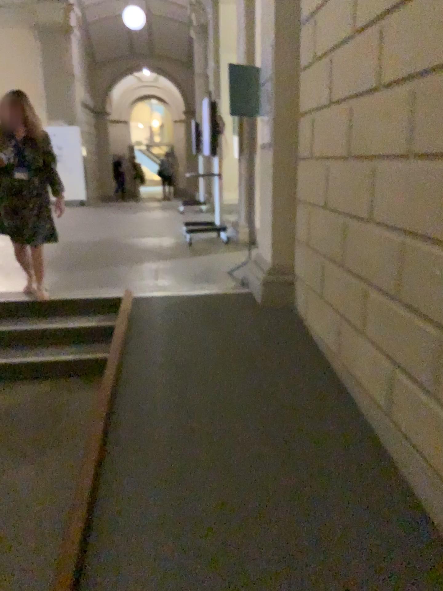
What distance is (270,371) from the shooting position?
9.43 feet

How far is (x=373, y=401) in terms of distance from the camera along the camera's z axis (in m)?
2.28

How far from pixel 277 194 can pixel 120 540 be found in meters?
2.66

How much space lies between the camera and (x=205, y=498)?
6.31ft

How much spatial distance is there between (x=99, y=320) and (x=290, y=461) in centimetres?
211

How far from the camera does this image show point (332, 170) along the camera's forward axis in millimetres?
2768

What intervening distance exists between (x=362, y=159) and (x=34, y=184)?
2665 millimetres

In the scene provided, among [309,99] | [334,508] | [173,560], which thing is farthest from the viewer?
[309,99]

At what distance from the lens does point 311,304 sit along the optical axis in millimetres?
3293

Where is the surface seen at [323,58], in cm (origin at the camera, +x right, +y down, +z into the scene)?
(59, -132, 284)

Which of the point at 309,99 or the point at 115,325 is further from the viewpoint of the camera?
the point at 115,325

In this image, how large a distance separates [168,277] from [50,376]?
1455 millimetres

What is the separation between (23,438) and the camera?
107 inches

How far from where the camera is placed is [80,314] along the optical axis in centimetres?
401

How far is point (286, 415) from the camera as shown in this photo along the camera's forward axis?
245cm

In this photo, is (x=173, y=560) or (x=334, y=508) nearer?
(x=173, y=560)

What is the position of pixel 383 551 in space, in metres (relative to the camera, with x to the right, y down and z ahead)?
(0.55, 0.89, 1.68)

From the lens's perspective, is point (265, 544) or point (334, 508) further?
point (334, 508)

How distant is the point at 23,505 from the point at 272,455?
1112mm

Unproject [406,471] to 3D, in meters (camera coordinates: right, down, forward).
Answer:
(0.74, 0.72, 1.98)

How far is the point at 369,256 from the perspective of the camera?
7.50 ft

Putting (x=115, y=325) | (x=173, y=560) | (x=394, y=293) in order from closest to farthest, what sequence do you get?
(x=173, y=560)
(x=394, y=293)
(x=115, y=325)

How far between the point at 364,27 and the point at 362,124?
42cm
